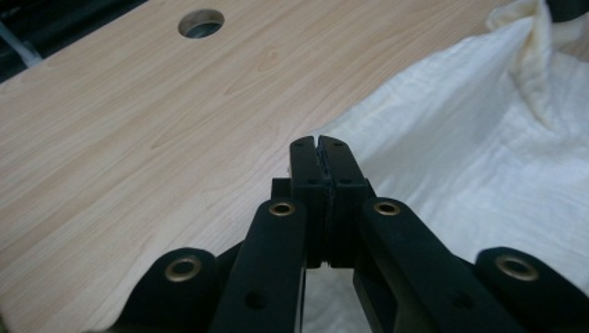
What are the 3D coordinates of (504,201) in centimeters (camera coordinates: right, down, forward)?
(13.7, 2.3, 19.5)

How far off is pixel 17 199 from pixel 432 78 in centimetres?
30.4

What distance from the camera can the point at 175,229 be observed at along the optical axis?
207 millimetres

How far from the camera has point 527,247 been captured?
7.13 inches

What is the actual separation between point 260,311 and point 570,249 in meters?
0.21

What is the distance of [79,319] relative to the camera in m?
0.18

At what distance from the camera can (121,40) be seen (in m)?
0.31

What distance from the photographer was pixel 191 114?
0.842 feet

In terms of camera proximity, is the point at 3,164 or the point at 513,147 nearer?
the point at 513,147

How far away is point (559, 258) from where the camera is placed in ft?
0.58

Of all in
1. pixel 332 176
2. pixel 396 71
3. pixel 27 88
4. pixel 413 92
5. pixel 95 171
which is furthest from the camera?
pixel 27 88

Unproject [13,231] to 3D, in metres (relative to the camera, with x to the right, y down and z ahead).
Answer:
(-0.203, 0.046, 0.216)

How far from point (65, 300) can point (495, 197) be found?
11.16 inches

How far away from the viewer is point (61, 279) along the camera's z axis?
196 mm

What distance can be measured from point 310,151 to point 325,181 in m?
0.02

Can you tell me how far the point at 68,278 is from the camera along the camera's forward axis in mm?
196

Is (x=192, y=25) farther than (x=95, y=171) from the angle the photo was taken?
Yes

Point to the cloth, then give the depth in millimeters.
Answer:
(479, 153), 203 millimeters
